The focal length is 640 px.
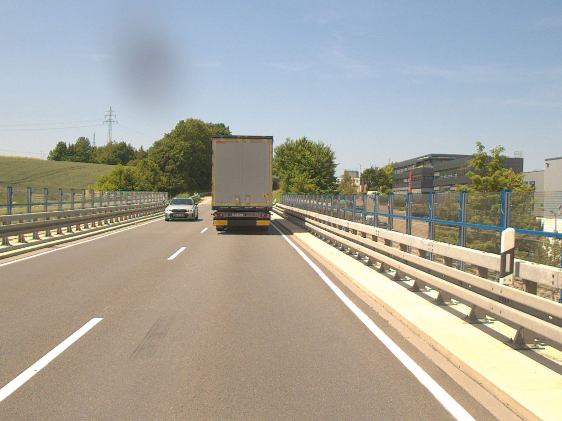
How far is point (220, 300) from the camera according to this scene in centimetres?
992

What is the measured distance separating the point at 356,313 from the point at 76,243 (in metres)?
14.1

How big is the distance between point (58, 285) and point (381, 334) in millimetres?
6356

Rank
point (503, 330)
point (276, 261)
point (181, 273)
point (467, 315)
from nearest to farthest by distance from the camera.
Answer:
point (503, 330) → point (467, 315) → point (181, 273) → point (276, 261)

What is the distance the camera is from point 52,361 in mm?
6112

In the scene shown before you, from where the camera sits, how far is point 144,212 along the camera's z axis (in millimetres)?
43231

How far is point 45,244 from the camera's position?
62.6 ft

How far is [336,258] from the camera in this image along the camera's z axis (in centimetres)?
1568

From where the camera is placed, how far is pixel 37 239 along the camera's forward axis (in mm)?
20384

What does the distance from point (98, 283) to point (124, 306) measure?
8.47 feet

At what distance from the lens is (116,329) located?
7.73 metres

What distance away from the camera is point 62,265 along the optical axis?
1457 centimetres

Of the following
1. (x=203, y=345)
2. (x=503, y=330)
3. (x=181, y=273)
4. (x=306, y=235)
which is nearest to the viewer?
(x=203, y=345)

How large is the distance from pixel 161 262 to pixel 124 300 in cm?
565

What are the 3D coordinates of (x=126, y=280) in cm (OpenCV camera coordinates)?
(-290, 126, 1203)

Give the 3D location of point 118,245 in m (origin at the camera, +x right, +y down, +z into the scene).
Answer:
(-5.19, 1.05, 20.33)

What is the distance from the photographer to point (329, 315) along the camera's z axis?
876 cm

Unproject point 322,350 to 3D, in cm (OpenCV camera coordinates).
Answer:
(43, 140, 675)

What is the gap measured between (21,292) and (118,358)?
480 cm

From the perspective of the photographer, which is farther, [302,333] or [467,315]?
[467,315]

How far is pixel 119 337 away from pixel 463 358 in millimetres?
3686

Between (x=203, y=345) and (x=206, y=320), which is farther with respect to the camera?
(x=206, y=320)

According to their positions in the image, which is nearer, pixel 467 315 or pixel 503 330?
pixel 503 330
